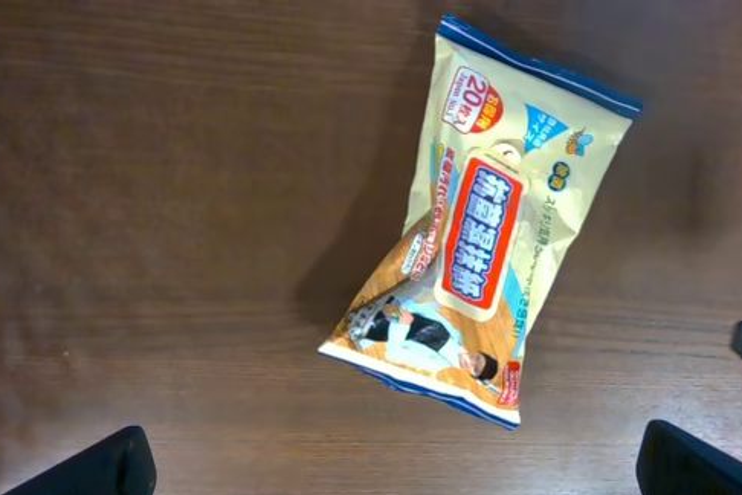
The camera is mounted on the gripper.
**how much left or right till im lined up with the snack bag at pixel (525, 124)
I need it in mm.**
76 millimeters to the right

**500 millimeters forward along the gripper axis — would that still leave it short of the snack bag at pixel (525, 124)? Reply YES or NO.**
NO

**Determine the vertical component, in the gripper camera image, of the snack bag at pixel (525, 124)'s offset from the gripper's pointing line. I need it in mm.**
22 millimeters up

